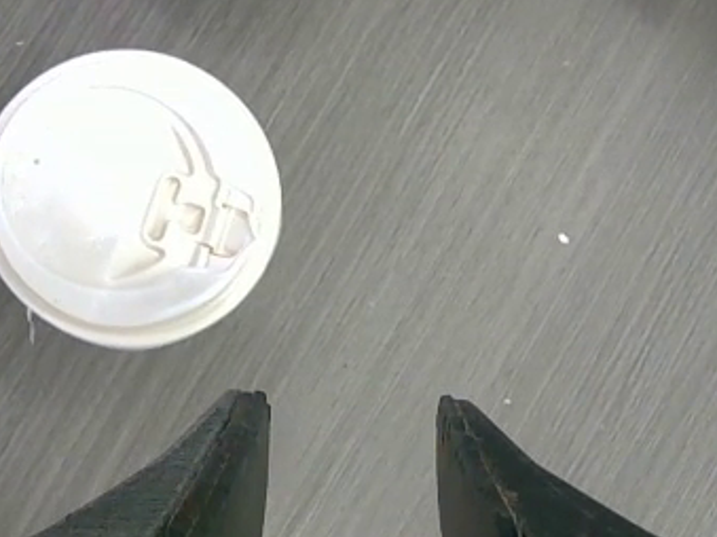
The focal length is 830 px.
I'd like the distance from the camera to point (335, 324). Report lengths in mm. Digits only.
370
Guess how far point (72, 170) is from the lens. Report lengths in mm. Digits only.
241
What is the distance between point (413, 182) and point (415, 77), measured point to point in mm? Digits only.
48
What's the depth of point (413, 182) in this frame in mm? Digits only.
378
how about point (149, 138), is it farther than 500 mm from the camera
no
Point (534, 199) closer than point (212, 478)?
no
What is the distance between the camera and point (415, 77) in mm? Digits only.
380
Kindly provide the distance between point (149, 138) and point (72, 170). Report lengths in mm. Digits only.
24
